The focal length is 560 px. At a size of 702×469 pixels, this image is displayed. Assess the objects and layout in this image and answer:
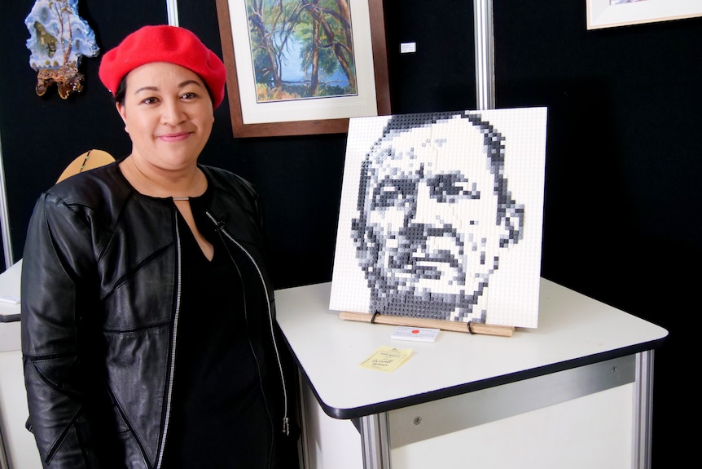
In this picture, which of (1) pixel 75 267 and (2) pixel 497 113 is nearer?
(1) pixel 75 267

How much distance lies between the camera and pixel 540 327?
127 centimetres

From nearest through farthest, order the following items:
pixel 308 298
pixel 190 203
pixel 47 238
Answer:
pixel 47 238
pixel 190 203
pixel 308 298

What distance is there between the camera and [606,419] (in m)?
1.21

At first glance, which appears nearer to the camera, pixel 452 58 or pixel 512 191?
pixel 512 191

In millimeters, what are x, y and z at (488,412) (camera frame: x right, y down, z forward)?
(271, 351, 1103)

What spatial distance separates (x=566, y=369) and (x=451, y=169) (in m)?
0.50

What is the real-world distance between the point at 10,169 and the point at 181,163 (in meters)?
1.02

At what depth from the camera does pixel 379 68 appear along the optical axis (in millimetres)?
1730

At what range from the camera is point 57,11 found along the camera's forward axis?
68.0 inches

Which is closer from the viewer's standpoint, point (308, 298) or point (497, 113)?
point (497, 113)

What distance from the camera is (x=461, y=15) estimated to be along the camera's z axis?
1724 mm

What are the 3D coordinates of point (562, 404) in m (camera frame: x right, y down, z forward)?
(0.44, 0.35, 1.16)

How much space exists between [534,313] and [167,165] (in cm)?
83

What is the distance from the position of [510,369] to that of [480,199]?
39cm

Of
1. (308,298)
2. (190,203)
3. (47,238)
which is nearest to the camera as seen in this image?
(47,238)

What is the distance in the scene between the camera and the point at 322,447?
4.63 feet

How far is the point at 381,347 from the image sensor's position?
1226mm

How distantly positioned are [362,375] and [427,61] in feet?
3.55

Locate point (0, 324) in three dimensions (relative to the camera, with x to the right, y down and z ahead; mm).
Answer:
(-922, 236, 1469)

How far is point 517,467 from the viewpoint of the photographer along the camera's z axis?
3.80 feet

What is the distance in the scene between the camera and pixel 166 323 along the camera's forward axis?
3.57 feet

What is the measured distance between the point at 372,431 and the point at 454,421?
0.17 metres
